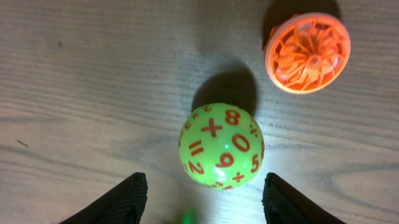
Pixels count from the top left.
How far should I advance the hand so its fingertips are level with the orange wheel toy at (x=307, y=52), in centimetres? Something like 5.9 cm.
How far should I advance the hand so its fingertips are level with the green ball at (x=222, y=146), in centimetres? Something like 3.4 cm.
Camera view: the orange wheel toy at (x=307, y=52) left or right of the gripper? Right, no doubt.
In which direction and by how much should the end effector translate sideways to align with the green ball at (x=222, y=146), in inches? About 0.6 in right, I think.
